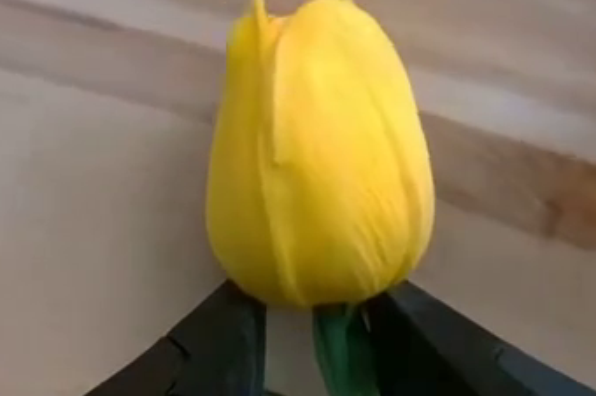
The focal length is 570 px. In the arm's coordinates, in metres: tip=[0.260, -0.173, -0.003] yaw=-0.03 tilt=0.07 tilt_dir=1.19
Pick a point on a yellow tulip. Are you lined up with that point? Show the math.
Yellow tulip: at (318, 149)
Spot straight below the gripper: (324, 296)
Gap right in the image: about -0.004 m
Gap up in the image: about 0.033 m
Image right, in the arm's axes = (cos(yaw), sin(yaw)) = (cos(-0.03), sin(-0.03)) = (1.000, -0.030)
Image up, in the arm's axes = (-sin(yaw), cos(yaw)) = (0.030, 1.000)
Move = gap right * image right + gap up * image up = -0.004 * (1.000, -0.030) + 0.033 * (0.030, 1.000) = (-0.003, 0.033) m
Goal = tip + move = (0.260, -0.173) + (-0.003, 0.033) = (0.257, -0.140) m
Distance to move = sqrt((-0.003)^2 + 0.033^2) = 0.033 m
Lined up (within 0.02 m)? 0.033 >= 0.02, so no
